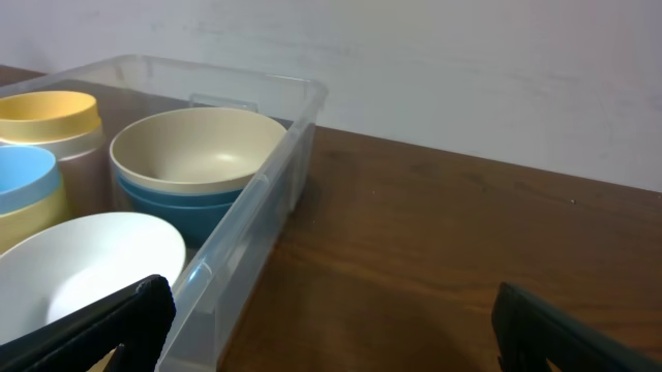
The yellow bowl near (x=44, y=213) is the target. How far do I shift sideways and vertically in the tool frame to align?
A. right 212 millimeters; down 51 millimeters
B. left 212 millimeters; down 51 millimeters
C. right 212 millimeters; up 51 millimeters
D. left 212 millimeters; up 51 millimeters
B
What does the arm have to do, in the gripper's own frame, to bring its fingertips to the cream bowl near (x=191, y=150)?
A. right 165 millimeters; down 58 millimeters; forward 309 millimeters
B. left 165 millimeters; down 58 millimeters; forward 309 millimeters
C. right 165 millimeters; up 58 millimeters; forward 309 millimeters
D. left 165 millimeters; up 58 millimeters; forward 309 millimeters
B
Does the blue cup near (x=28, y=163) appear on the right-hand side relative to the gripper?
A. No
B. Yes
A
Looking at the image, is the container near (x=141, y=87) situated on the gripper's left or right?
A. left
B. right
A
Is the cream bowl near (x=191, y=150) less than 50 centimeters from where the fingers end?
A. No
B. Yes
B
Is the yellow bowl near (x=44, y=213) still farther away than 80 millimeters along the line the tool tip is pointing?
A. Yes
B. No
A
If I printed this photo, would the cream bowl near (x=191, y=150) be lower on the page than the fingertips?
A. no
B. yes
A
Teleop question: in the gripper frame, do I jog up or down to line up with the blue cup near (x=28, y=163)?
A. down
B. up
A
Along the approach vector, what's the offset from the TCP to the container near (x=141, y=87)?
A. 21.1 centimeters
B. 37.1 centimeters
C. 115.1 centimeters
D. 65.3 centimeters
B
